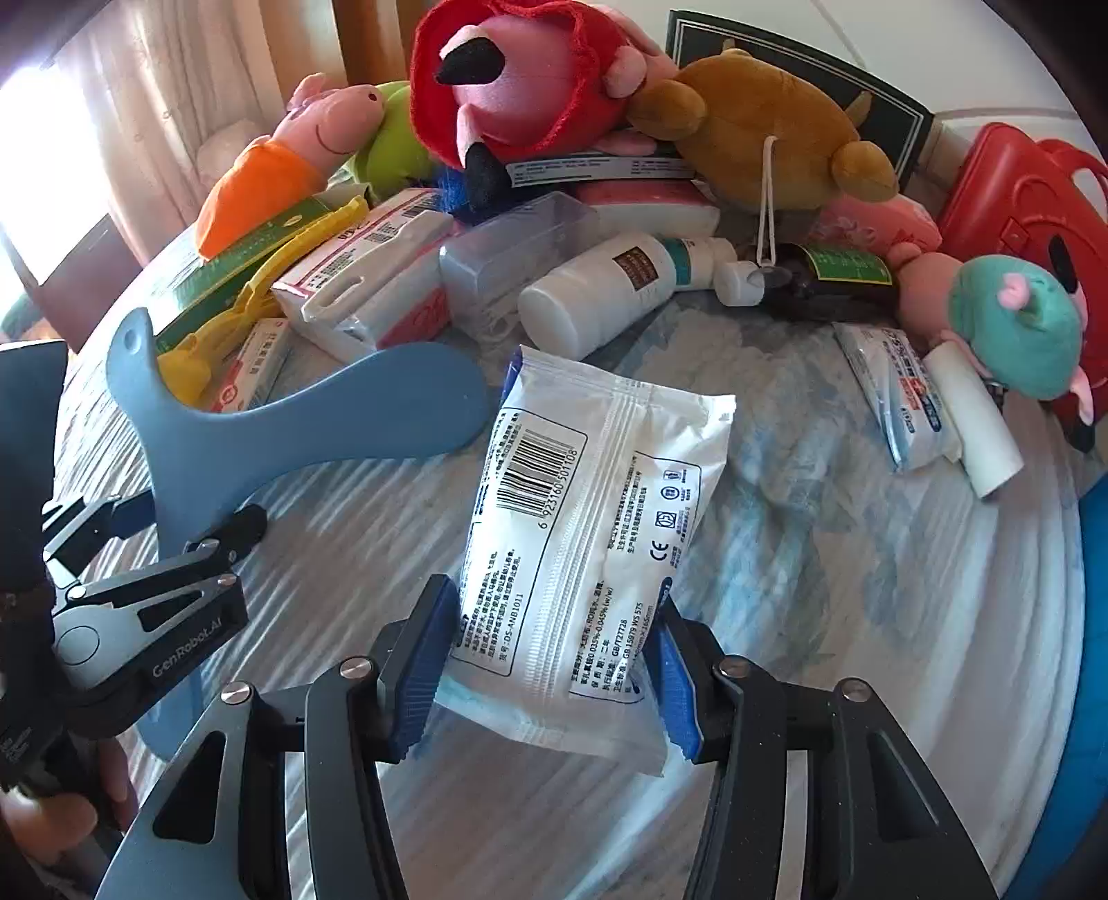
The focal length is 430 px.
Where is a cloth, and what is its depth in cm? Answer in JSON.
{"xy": [865, 589], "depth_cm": 14.7}
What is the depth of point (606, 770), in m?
0.12
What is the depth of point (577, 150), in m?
0.17
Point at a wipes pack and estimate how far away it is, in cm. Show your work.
Position in the image: (589, 512)
Edges: (467, 536), (670, 578)
Size in pixels = √((670 - 467)² + (578 - 536)²) = 207 px
Actual size ≈ 5.3 cm
Distance from the camera = focal length × actual size / size in pixels = 430 × 5.3 / 207 = 11.0 cm
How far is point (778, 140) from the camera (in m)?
0.13
